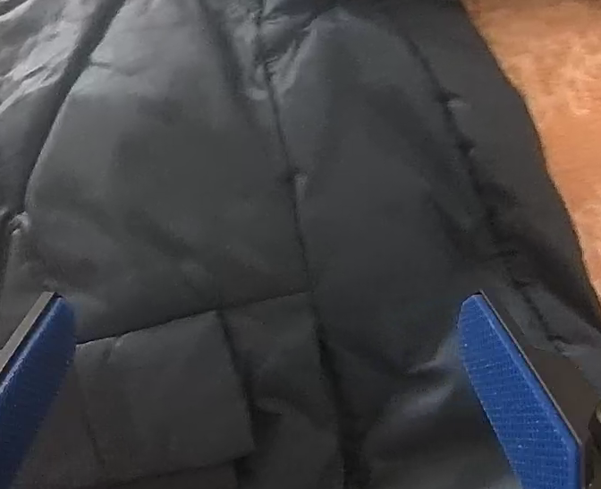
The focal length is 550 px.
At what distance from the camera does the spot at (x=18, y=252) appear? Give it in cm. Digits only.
16.8
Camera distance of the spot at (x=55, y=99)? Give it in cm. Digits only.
18.1
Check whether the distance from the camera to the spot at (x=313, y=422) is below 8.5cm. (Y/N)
N
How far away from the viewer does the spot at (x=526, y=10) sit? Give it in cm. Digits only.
17.9
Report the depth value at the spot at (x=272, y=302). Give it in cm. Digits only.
15.8
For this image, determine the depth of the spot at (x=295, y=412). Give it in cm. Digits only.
15.7
